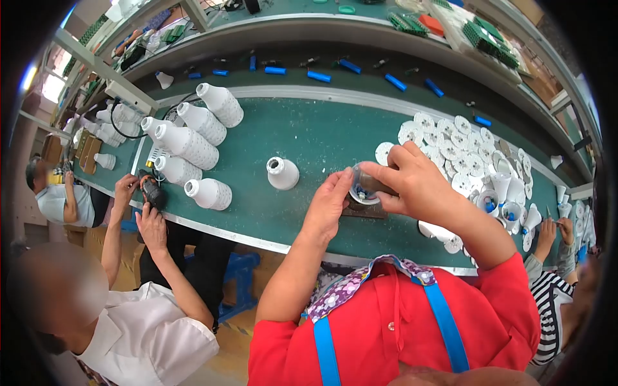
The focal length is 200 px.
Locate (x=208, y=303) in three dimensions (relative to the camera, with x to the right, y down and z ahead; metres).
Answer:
(-0.340, 0.346, 0.546)

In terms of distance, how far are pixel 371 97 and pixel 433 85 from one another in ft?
0.698

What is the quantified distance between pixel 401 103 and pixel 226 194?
1.619ft

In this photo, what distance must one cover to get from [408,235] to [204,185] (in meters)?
0.444

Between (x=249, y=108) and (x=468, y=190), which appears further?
(x=249, y=108)

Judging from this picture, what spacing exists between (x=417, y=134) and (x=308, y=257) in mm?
382

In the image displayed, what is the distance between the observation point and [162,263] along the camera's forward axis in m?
0.407

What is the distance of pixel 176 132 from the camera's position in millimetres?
330

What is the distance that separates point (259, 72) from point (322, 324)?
635 millimetres

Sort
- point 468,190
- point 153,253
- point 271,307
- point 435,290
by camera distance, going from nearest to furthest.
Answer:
point 435,290 < point 271,307 < point 468,190 < point 153,253

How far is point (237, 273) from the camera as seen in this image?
93.2 cm

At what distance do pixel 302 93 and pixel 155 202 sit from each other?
1.625 feet

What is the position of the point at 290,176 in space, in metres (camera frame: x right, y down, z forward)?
(-0.036, -0.052, 0.403)

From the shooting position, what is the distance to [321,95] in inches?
18.09

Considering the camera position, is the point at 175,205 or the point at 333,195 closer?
the point at 333,195

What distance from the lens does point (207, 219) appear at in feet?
1.445

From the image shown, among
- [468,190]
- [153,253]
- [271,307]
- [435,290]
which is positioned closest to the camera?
[435,290]

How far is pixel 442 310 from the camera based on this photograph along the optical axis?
6.44 inches

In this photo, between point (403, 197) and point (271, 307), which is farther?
point (271, 307)

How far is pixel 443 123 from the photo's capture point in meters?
0.406

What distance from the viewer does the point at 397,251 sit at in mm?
386

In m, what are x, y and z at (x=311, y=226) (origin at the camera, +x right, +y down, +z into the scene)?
(0.005, 0.035, 0.282)

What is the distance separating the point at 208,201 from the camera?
37.8 cm
